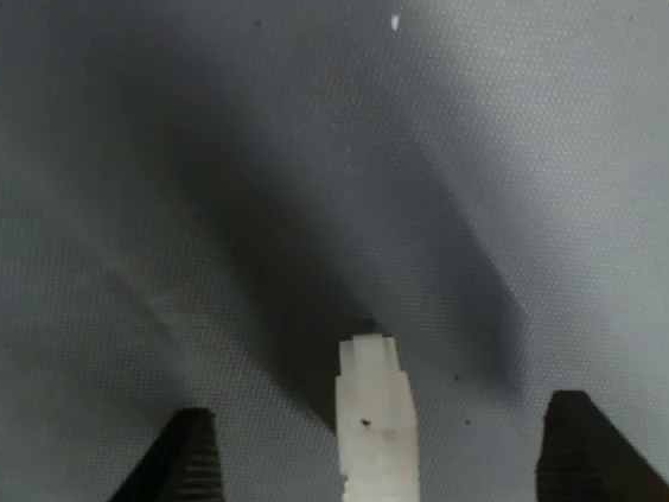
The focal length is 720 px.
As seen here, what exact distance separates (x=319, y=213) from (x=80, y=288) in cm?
4.3

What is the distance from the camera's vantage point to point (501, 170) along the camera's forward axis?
0.119 metres

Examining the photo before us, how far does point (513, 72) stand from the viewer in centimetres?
11.2

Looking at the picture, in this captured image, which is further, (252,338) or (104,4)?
(252,338)

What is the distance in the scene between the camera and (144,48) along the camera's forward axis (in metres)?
0.109

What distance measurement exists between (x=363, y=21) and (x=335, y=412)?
7.1cm

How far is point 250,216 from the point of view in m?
0.120

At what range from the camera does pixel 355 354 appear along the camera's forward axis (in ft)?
0.401

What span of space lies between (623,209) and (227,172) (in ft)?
0.219

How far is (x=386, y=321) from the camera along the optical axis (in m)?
0.129

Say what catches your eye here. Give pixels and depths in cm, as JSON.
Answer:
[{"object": "grey mat", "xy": [202, 150], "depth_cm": 11.5}]

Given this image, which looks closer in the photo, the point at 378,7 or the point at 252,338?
the point at 378,7

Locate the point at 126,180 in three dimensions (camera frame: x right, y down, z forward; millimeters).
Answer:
(-33, -11, 117)

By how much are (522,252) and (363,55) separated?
4.4 centimetres

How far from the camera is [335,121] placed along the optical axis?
0.114 meters

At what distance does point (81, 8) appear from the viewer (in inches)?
4.19

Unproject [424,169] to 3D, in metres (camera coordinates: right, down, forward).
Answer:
(0.015, -0.013, 0.118)
